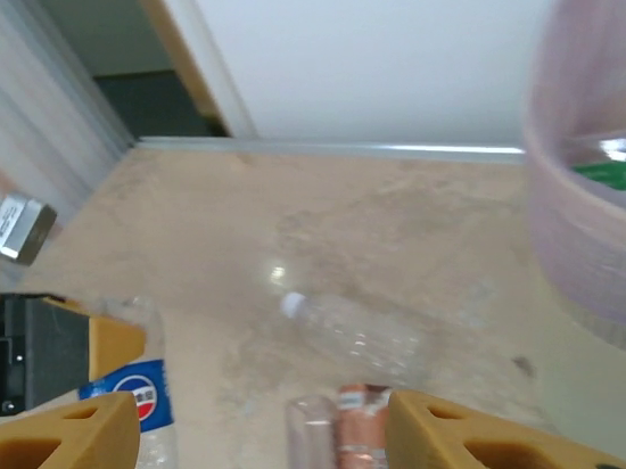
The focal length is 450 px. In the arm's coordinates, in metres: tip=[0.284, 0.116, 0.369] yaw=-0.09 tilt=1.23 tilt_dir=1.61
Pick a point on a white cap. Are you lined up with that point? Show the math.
White cap: at (293, 304)
Spot straight below the gripper: below the image
Error right in the image ≈ -0.078 m
Error up in the image ≈ 0.253 m
Image right, in the arm's axes = (cos(yaw), sin(yaw)) = (cos(-0.09), sin(-0.09)) = (0.996, -0.090)
Image up, in the arm's axes = (-sin(yaw), cos(yaw)) = (0.090, 0.996)
Move = error right × image right + error up × image up = -0.078 × (0.996, -0.090) + 0.253 × (0.090, 0.996) = (-0.055, 0.259) m
Goal = tip + move = (0.284, 0.116) + (-0.055, 0.259) = (0.229, 0.375) m
Length of the move = √((-0.055)² + 0.259²) = 0.265 m
Lined up (within 0.02 m)? 0.265 ≥ 0.02, so no
